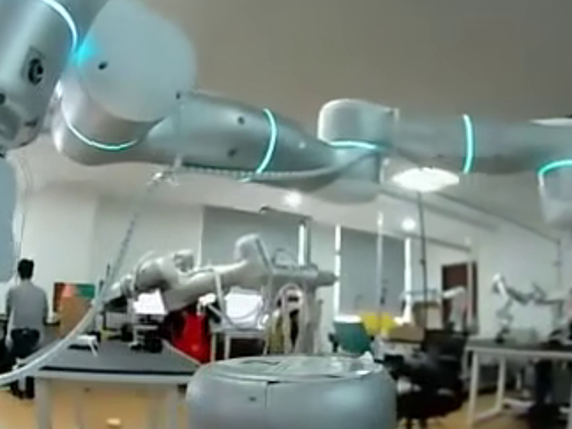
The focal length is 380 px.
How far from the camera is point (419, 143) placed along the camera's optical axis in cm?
55.4

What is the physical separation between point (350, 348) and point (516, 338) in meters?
1.98

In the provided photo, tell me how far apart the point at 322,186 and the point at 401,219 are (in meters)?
4.76

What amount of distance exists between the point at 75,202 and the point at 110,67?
14.845 ft

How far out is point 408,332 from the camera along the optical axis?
4133 mm

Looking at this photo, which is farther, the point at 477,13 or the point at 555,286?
the point at 555,286

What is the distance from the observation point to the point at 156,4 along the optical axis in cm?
188.6

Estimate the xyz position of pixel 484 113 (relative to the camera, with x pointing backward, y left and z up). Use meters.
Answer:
(-2.786, -1.650, 0.923)

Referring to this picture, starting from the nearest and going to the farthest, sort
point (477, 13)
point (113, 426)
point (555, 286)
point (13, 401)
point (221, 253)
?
1. point (477, 13)
2. point (113, 426)
3. point (13, 401)
4. point (555, 286)
5. point (221, 253)

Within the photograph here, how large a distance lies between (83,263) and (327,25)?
3.65 m

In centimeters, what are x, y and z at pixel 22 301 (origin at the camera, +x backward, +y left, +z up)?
(-306.4, 271.9, -74.5)

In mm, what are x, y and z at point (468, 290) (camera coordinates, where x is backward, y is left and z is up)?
(-4640, -2521, -971)

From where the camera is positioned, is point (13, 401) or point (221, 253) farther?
point (221, 253)

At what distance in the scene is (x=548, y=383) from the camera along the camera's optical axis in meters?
2.67

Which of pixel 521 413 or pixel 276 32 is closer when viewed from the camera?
pixel 276 32

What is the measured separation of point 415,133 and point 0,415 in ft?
11.39

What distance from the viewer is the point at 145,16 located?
0.849 ft

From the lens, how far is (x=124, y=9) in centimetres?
24.5

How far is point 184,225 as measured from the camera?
4.71 m

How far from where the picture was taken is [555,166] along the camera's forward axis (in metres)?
0.49

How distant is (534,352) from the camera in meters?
2.29

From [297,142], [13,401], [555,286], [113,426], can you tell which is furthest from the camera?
[555,286]

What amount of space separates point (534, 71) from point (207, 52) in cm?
228.8
